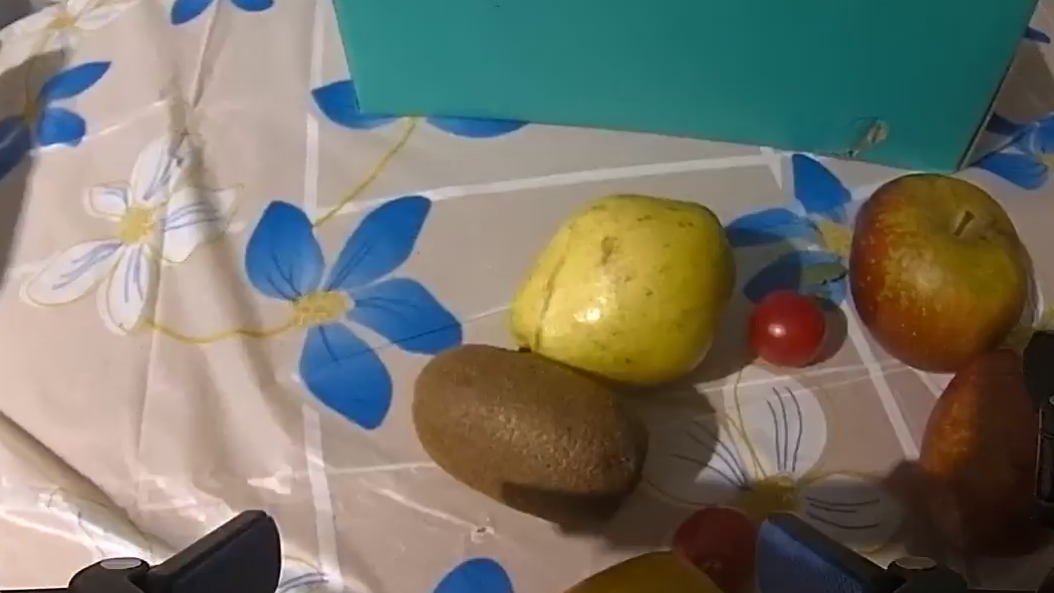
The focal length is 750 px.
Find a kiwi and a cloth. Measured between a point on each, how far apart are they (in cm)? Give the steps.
Kiwi: pixel (532, 434), depth: about 19.9 cm
Cloth: pixel (161, 294), depth: about 27.8 cm
Difference in the image plane: about 15.4 cm
Depth difference = 27.8 - 19.9 = 7.9 cm
Total distance = sqrt(difference in the image plane^2 + depth difference^2) = sqrt(15.4^2 + 7.9^2) = 17.3 cm
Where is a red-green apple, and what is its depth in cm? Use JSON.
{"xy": [936, 253], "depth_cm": 21.0}
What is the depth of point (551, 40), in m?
0.28
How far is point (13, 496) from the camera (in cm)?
22.9
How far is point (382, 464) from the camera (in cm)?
23.9
